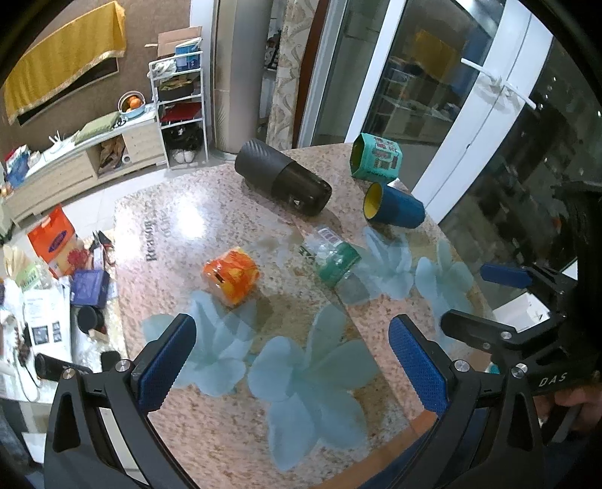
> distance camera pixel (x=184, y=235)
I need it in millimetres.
Roughly 364 millimetres.
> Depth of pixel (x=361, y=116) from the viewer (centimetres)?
Roughly 100.8 centimetres.
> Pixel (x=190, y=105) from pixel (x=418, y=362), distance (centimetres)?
Roughly 187.7 centimetres.
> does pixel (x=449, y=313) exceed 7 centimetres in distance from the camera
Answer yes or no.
Yes.
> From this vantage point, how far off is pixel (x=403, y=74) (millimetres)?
Roughly 1490 millimetres.
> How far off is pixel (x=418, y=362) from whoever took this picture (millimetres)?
Roughly 79 millimetres.
